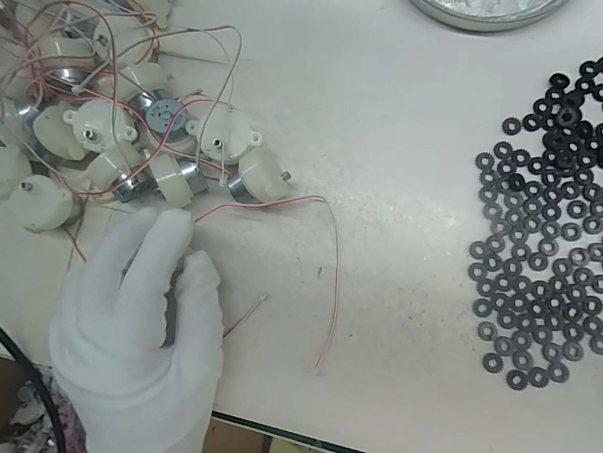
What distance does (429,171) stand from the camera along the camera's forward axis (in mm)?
209

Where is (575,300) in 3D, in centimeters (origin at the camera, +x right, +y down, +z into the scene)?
(15.6, 4.2, 19.3)

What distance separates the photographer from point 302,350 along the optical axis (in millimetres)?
204

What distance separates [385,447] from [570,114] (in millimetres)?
222

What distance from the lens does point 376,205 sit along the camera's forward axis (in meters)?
0.21

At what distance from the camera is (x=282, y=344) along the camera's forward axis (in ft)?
0.68

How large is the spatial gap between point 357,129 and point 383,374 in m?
0.15

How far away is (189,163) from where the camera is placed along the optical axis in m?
0.20

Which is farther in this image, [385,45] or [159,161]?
[385,45]

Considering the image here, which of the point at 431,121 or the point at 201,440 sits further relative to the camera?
the point at 431,121

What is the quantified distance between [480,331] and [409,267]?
0.173 ft

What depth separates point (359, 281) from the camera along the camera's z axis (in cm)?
20.8

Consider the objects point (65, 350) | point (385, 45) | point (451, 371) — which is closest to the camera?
point (65, 350)

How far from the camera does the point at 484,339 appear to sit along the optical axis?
195 mm

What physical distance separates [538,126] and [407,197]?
88 mm

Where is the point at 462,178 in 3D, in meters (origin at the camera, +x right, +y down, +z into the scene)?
(0.098, -0.029, 0.206)

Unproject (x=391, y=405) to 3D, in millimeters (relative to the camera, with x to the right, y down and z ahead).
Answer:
(52, 103, 196)

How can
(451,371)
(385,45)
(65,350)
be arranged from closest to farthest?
1. (65,350)
2. (451,371)
3. (385,45)

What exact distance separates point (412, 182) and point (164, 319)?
161mm

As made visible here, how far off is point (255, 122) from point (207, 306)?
11.9cm

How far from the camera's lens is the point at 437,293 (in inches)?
7.96

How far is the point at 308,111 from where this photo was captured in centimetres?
22.0

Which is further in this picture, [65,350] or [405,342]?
[405,342]
